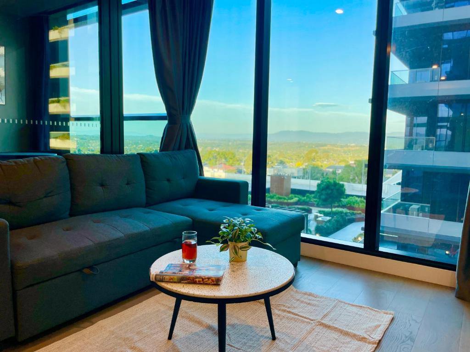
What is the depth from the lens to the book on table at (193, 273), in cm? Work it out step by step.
Edges: (154, 273), (223, 276)
Physical span across the view ≈ 30.6 cm
Span in the image = √((223 − 154)² + (276 − 273)²) = 69 px
Focal length ≈ 360 px
Depth = focal length × physical span ÷ span in the image = 360 × 30.6 ÷ 69 = 159.7 cm
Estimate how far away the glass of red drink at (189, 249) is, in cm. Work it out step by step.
Edges: (189, 230), (189, 263)
Physical span across the view ≈ 16.2 cm
Span in the image = 263 − 230 = 33 px
Depth = focal length × physical span ÷ span in the image = 360 × 16.2 ÷ 33 = 176.7 cm
